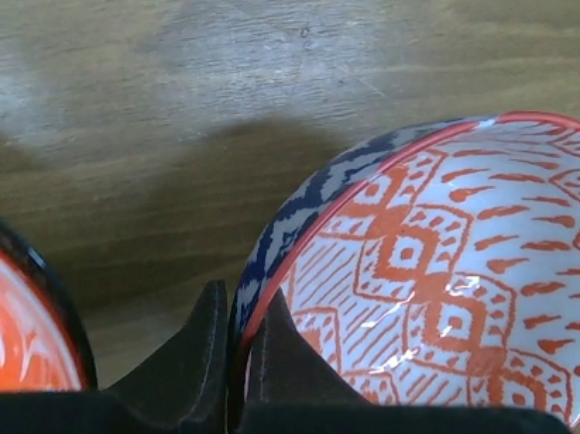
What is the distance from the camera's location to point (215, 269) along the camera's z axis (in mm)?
186

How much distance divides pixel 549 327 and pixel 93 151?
14.8 centimetres

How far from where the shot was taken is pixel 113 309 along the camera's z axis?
0.581 feet

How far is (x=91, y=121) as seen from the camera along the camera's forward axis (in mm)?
162

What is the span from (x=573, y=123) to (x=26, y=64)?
142 millimetres

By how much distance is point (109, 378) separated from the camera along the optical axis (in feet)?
0.59

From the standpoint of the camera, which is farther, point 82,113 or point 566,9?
point 566,9

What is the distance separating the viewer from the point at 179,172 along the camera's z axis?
0.573ft

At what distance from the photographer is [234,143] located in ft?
0.59

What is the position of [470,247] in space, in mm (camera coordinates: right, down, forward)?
(56, 9, 173)

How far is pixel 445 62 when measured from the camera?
0.20 meters

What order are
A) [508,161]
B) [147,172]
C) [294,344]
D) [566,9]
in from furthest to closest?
1. [566,9]
2. [147,172]
3. [508,161]
4. [294,344]

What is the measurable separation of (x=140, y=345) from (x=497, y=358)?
0.12m

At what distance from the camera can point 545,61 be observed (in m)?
0.21

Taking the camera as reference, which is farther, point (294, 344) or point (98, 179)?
point (98, 179)

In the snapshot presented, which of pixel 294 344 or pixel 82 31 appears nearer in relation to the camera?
pixel 294 344

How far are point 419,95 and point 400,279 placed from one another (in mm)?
67

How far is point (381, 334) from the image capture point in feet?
0.58

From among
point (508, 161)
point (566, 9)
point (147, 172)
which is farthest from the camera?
point (566, 9)

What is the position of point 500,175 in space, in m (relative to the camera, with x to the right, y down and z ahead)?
(0.059, -0.012, 0.156)

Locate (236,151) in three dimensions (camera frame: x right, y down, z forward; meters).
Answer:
(-0.018, -0.021, 0.179)

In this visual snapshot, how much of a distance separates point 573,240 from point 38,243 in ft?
0.52

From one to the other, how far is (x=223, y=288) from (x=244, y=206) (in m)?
0.05
